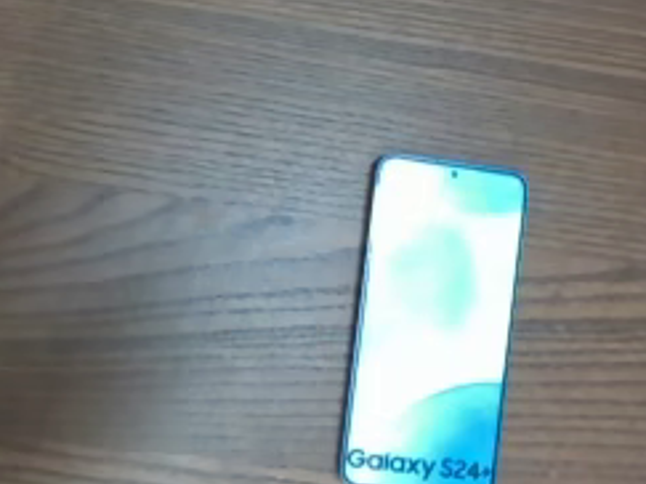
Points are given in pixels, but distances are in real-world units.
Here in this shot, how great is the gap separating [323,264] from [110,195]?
0.348ft

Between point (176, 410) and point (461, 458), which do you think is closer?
point (176, 410)

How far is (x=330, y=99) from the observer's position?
422 mm

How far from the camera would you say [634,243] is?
45.9 centimetres

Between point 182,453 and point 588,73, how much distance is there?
27.4 centimetres

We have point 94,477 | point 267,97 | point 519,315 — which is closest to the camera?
point 94,477

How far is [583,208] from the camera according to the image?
453mm

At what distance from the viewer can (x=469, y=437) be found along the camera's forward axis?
16.73 inches

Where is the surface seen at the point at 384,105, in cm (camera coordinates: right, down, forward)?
(2.8, -6.6, 42.9)

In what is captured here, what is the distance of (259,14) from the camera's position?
415mm

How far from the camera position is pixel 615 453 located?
1.486 feet

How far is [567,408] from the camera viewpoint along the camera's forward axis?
44.7 centimetres

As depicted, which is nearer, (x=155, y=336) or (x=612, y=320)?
(x=155, y=336)

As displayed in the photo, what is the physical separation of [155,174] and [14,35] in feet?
0.300

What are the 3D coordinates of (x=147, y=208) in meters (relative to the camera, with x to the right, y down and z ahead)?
(-0.083, -0.015, 0.398)

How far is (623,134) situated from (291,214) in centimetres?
17.5

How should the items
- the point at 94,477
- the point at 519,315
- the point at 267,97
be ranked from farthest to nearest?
the point at 519,315, the point at 267,97, the point at 94,477

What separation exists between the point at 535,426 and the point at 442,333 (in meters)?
0.069

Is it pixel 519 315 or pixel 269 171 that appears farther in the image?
pixel 519 315

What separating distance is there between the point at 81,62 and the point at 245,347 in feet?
0.505

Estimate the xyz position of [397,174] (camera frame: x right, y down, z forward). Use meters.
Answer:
(0.033, -0.032, 0.421)

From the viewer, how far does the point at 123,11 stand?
398 mm

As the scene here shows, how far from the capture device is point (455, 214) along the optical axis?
42.7 centimetres
